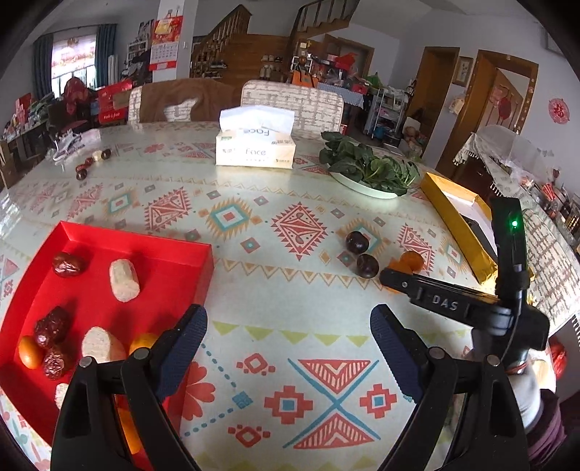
Any idea how far the spot at x=114, y=152 is from the spot at x=117, y=115? (in centimeters) Roughly is fine. Just the number.

231

Camera distance of the spot at x=399, y=212? (in centimeters) Roughly is fine. Just the number.

36

Is the spot at x=105, y=189 less than 10 cm from the camera?

no

Find the depth of the spot at x=294, y=384. (in centimeters) Roughly is fine. Just the number.

15

What's the distance to the spot at x=381, y=414 from the camera position? (in centimeters) Roughly is fine. Just the number.

14

